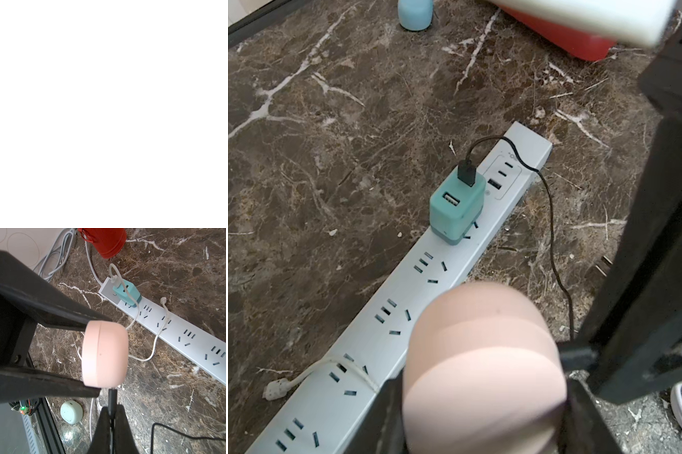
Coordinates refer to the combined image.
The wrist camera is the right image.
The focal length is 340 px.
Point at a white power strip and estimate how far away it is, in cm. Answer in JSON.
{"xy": [368, 338], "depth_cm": 23.3}
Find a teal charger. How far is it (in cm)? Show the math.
Position in the image: (456, 205)
Opposite edges: (434, 232), (481, 174)
Span in pixels = sqrt((481 - 434)**2 + (232 - 174)**2) = 75 px
Real span ~ 5.4 cm
Distance = focal length * real span / span in pixels = 340 * 5.4 / 75 = 24.5 cm
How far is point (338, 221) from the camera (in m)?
0.30
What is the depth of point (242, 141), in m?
0.33
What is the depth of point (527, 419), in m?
0.08
